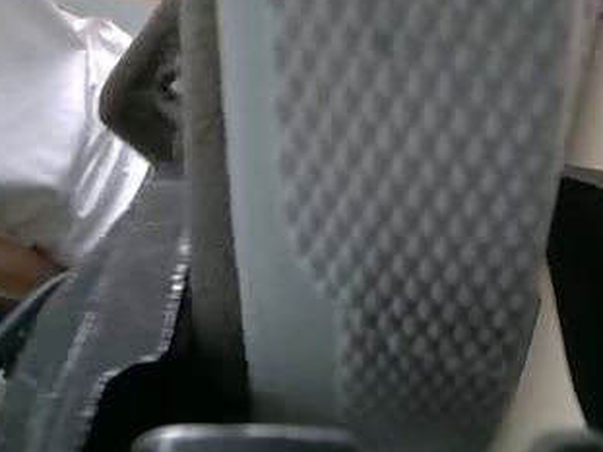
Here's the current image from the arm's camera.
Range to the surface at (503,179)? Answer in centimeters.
6.0 cm.
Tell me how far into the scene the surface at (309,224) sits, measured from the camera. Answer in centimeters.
6.1 cm.
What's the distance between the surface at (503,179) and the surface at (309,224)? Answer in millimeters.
16 mm.
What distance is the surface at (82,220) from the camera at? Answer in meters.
1.039 m.
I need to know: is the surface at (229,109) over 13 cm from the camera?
Nope.
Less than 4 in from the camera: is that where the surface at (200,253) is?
Yep.
